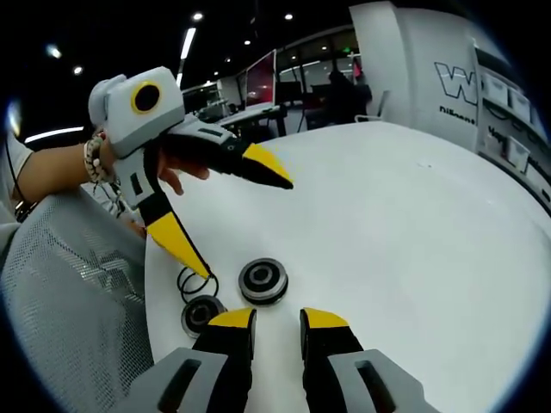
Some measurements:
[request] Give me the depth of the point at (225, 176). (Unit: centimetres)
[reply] 38.3 centimetres
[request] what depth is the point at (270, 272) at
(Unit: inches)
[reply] 5.8 inches
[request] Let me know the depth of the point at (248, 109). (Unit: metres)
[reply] 0.729 metres
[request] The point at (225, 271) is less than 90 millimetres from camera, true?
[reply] nope
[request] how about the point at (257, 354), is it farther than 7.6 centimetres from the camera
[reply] yep
